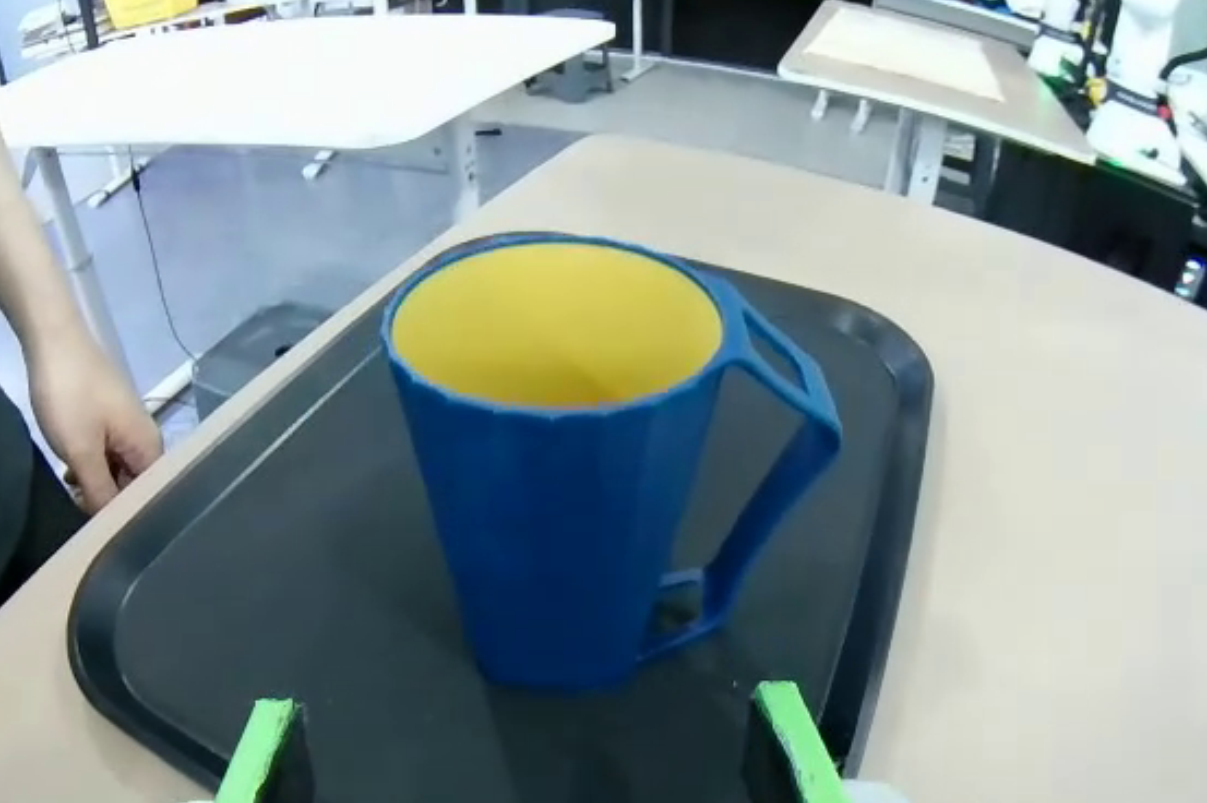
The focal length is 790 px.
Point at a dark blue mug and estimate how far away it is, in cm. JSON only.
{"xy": [559, 361], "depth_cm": 21.6}
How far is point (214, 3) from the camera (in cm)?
250.3
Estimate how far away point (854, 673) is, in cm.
23.0
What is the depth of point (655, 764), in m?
0.217
